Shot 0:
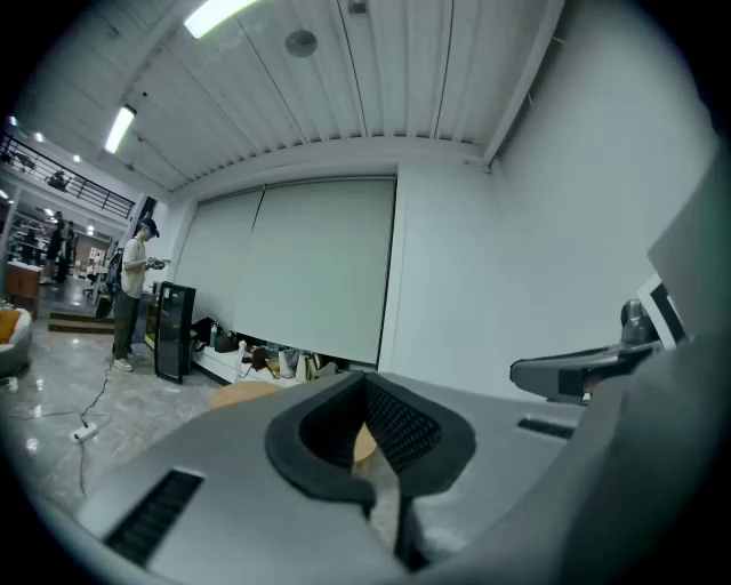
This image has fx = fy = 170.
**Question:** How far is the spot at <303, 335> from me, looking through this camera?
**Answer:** It's roughly 1.63 m from the lens.

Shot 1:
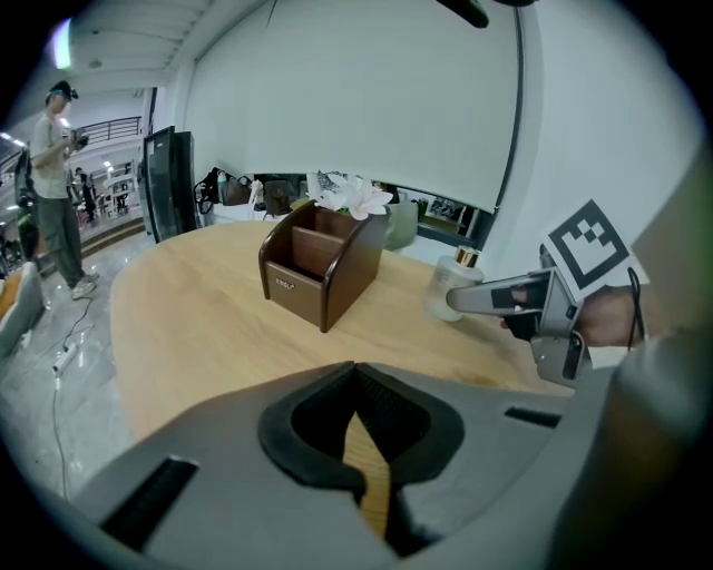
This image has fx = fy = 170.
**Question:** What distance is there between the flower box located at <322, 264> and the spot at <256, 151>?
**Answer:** 1.42 m or so.

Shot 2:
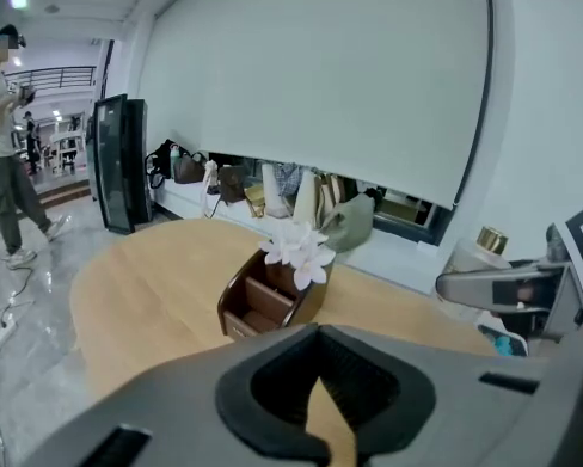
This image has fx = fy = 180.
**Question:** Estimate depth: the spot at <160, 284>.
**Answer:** Depth: 0.33 m.

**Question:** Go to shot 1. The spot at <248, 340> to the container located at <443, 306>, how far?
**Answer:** Around 0.24 m.

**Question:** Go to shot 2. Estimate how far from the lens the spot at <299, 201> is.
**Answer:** Estimated at 0.79 m.

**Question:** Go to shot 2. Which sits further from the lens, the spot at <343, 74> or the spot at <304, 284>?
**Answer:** The spot at <343, 74> is the more distant one.

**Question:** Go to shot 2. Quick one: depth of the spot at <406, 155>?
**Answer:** The spot at <406, 155> sits about 0.66 m away.

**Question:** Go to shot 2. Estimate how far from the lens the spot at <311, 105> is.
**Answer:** Estimated at 0.80 m.

